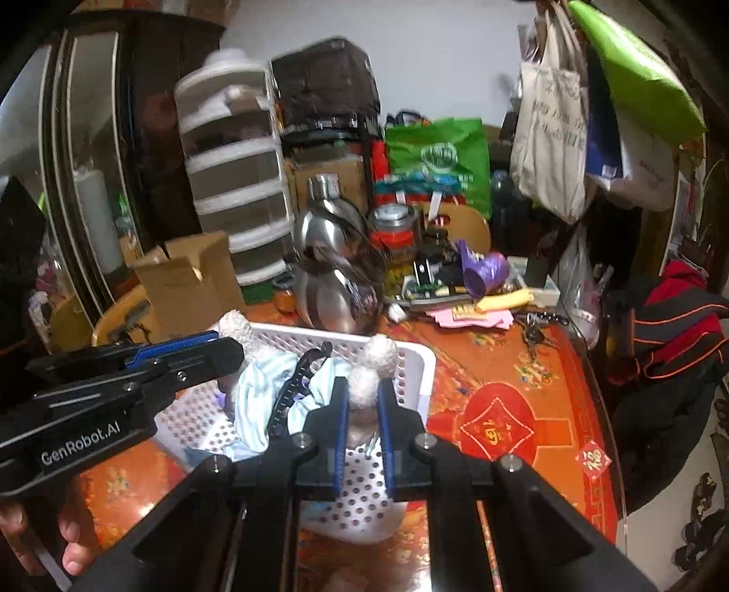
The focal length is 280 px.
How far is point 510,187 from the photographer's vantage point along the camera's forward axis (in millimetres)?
852

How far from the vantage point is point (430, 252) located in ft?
1.892

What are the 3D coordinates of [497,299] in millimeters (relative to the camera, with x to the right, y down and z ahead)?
(262, -25, 493)

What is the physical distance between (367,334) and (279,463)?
0.437 meters

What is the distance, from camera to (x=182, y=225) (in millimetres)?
1002

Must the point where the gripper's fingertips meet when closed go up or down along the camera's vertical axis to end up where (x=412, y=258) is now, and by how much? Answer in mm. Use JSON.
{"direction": "up", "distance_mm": 145}

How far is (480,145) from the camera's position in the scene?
0.807 meters

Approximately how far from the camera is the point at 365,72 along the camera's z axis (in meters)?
0.743

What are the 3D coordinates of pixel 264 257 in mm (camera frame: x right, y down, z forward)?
(-223, -127, 617)

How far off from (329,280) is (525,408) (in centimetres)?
35.2

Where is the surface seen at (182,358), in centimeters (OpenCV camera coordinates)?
(-7.9, 2.0, 10.5)

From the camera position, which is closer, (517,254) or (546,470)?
(546,470)

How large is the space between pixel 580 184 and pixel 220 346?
2.366 feet

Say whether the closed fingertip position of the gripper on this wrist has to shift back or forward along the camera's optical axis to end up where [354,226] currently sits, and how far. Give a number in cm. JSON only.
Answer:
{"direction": "forward", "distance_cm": 26.2}

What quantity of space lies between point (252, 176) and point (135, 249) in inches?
64.26

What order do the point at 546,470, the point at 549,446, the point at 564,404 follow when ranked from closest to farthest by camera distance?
the point at 546,470 < the point at 549,446 < the point at 564,404

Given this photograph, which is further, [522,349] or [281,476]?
[522,349]

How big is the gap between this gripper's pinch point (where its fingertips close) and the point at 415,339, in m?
0.375

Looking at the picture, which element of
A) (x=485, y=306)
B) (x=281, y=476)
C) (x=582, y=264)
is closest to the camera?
(x=281, y=476)

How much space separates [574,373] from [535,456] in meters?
0.187

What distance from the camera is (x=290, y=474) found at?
2.48 inches

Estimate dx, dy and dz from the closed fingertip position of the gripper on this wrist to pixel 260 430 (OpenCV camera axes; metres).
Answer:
(-0.052, 0.023, -0.002)

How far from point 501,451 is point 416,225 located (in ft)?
1.468

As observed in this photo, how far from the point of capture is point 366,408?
117 millimetres

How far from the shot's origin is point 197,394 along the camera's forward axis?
324mm

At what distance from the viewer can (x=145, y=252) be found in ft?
2.647

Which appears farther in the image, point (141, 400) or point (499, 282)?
point (499, 282)
